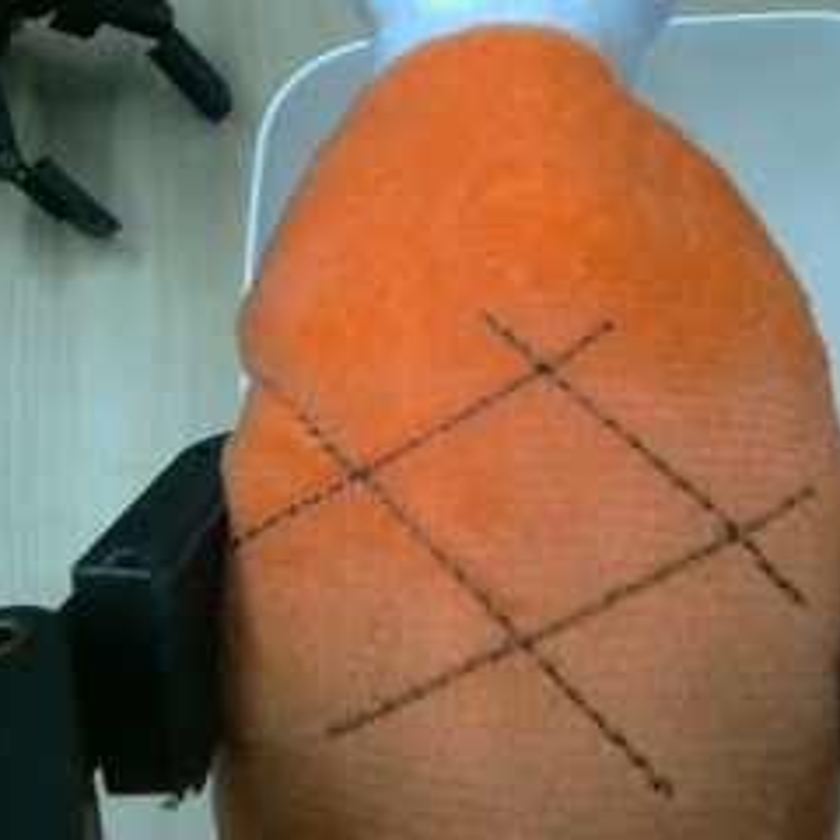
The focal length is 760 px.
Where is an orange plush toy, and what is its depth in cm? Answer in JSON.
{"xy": [540, 460], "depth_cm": 6.9}
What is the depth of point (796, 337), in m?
0.076
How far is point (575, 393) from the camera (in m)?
0.069
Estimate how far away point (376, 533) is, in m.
0.070
